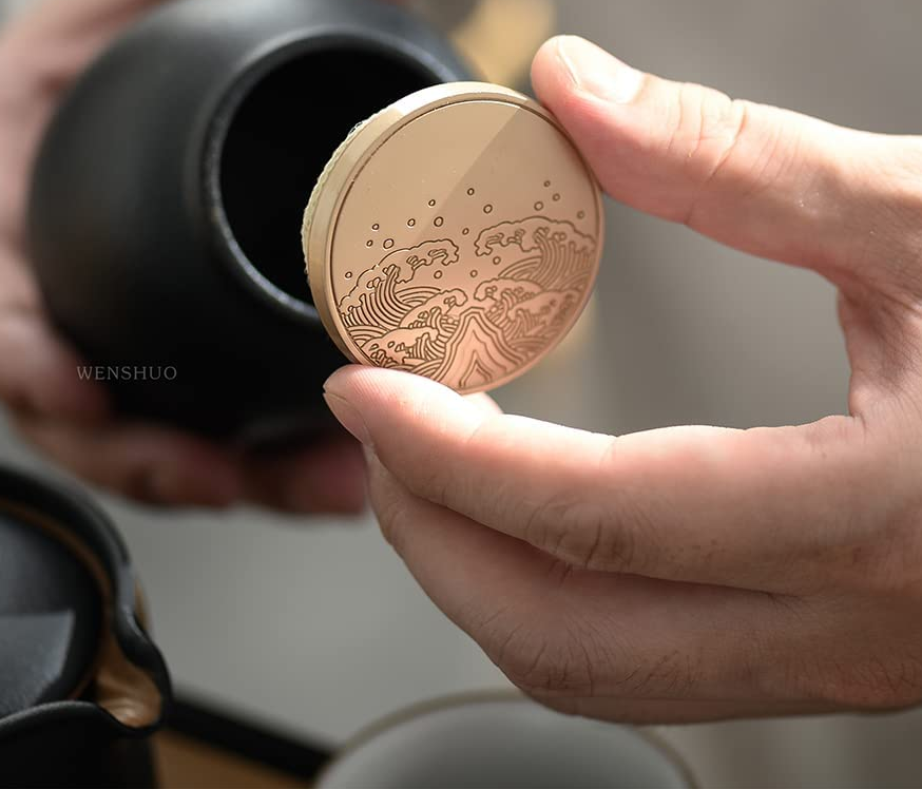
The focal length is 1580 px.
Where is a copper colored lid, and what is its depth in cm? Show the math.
Pixel: (454, 236)
Edges: (363, 363), (544, 112)
Size in the image = √((544 - 363)² + (363 - 112)²) = 309 px
Actual size ≈ 5.1 cm
Distance from the camera = focal length × actual size / size in the image = 1580 × 5.1 / 309 = 26.1 cm
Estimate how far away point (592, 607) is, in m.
0.260
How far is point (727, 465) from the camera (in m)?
0.238
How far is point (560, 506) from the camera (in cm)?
24.3
